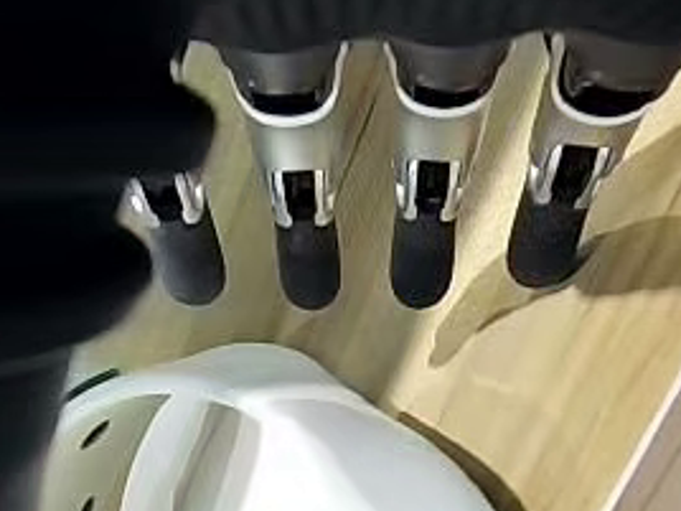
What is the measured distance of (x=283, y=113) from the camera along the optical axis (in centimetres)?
13.0

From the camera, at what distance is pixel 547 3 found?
7.9 cm

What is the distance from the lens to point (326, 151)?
5.50 inches

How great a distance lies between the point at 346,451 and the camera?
14.0cm

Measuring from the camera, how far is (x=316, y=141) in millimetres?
136

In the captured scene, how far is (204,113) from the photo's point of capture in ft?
0.215

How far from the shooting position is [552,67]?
112mm

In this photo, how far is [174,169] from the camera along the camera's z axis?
0.211ft

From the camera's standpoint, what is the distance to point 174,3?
0.059 m
